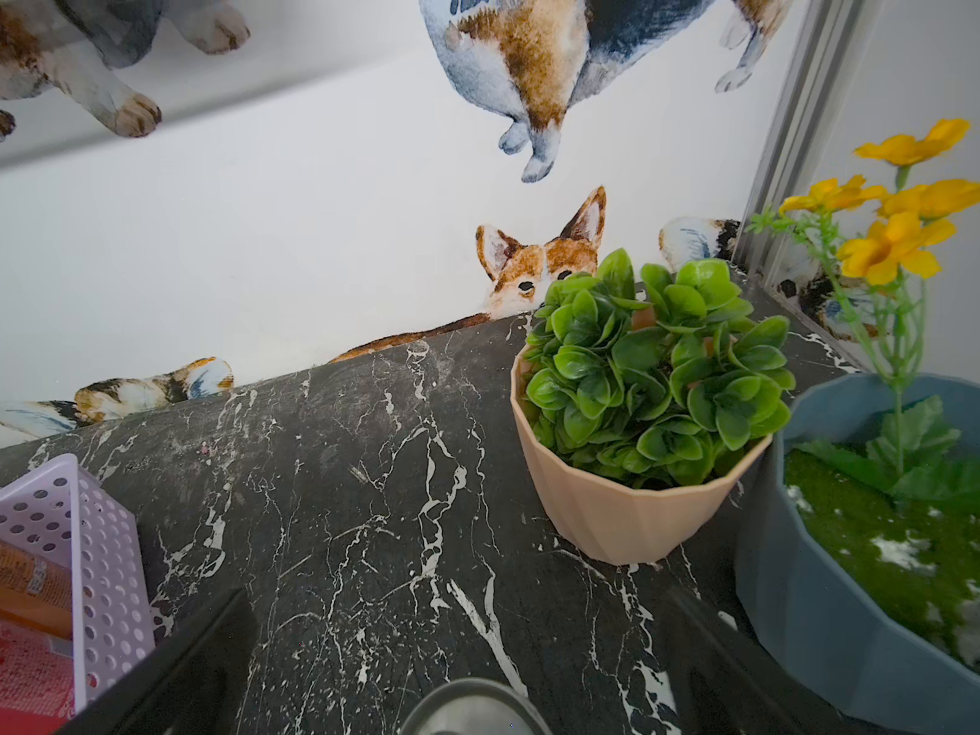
Operator: Would it be wrong to say the potted plant at pixel (900, 560) is in the right half of the picture?
Robot: No.
Operator: To put the blue pot at pixel (827, 634) dead centre, is aiming the camera a bit more to the right the correct fix?
Robot: Yes.
Operator: In a selfie-style mirrored version of this photo, is the potted plant at pixel (900, 560) on the right side?
Robot: No.
